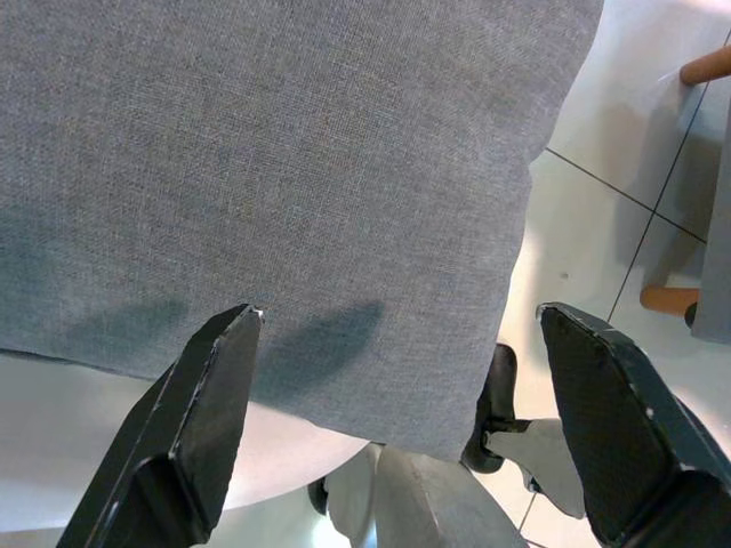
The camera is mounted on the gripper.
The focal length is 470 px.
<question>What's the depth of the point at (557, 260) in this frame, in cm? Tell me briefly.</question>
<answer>73.0 centimeters, roughly.</answer>
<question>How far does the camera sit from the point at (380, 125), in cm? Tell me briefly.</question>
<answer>Depth: 15.5 centimeters.</answer>
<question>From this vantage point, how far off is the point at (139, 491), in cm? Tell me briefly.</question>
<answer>The depth is 6.4 centimeters.</answer>
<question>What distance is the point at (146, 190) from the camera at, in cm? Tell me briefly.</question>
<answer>I'd estimate 14.1 centimeters.</answer>
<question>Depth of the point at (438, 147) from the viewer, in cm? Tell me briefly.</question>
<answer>Approximately 16.3 centimeters.</answer>
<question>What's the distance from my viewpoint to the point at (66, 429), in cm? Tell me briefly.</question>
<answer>Approximately 20.8 centimeters.</answer>
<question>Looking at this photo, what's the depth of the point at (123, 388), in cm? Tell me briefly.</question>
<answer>Estimated at 20.2 centimeters.</answer>
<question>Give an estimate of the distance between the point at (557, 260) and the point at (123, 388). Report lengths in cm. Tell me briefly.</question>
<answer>About 67.5 centimeters, straight-line.</answer>
